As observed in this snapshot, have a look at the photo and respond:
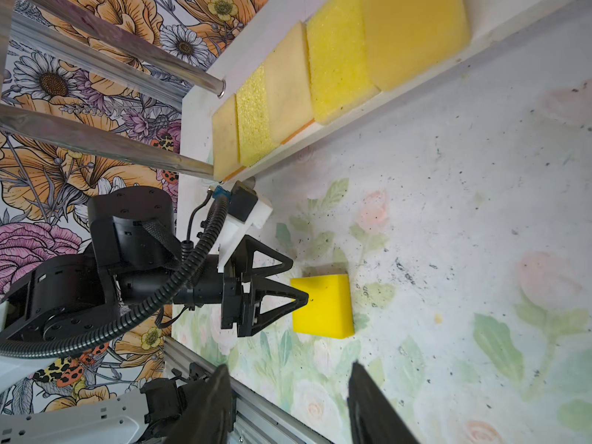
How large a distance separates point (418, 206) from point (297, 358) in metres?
0.26

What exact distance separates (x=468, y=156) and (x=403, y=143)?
0.223 feet

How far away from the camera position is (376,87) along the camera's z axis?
0.23 metres

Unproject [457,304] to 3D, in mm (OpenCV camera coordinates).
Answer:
(155, 74, 240)

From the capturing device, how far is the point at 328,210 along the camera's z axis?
35.5cm

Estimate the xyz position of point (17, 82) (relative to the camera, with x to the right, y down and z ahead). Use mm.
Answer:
(-645, -300, 568)

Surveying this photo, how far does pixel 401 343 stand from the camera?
0.27 m

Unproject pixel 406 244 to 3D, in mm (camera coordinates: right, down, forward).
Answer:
(122, 24, 278)

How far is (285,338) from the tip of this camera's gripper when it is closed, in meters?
0.32

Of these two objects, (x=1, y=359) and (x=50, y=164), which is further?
(x=50, y=164)

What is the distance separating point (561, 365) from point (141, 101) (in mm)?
986

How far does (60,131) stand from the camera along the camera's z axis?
288 mm

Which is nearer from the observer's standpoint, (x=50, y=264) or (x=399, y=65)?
(x=399, y=65)

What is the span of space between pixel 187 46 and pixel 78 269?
24.82 inches

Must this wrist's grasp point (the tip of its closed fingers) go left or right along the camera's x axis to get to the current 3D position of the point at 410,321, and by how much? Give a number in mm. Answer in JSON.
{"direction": "right", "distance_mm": 125}

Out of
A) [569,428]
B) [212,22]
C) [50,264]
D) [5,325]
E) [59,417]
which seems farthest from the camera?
[212,22]

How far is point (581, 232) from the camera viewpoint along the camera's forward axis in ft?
0.63

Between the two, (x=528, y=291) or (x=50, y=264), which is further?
(x=50, y=264)

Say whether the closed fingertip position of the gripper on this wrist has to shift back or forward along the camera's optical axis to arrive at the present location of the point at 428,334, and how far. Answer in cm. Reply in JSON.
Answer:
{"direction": "forward", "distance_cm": 16.1}

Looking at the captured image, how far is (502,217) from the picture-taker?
22.4 cm

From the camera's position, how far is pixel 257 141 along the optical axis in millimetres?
351

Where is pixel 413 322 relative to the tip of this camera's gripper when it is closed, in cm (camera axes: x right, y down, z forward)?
(12.7, 4.6, 17.1)

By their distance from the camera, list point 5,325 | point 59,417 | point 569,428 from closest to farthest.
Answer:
point 569,428 < point 5,325 < point 59,417

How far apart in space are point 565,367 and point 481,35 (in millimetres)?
238

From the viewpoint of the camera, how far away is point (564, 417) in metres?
0.19

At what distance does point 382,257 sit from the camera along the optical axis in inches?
11.60
